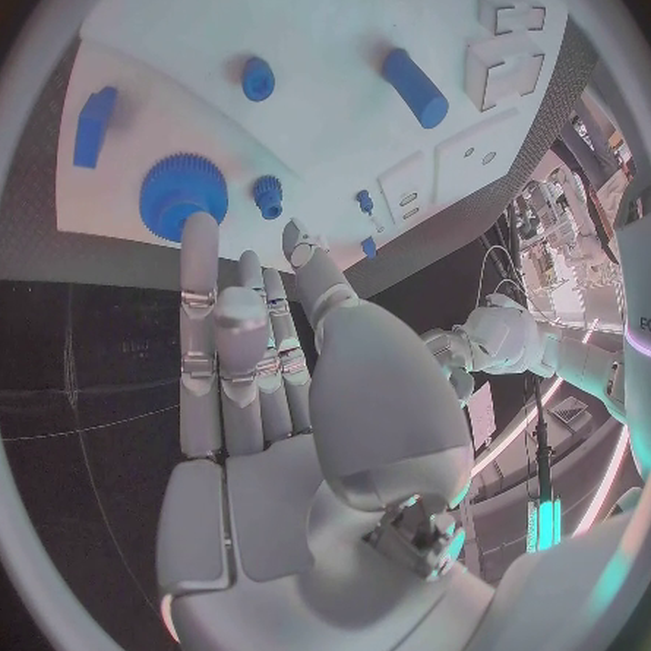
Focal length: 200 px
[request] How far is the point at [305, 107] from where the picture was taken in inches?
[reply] Around 3.4 inches.
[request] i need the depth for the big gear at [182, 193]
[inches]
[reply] Around 3.4 inches.
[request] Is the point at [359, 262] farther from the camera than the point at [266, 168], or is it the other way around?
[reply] The point at [359, 262].
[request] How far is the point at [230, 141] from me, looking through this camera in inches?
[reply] Around 3.6 inches.
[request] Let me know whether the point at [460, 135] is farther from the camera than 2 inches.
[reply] Yes.
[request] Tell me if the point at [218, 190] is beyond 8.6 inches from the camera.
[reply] No.
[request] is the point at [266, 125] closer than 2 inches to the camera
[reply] No.
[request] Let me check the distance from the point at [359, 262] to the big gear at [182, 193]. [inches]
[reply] Around 12.9 inches.
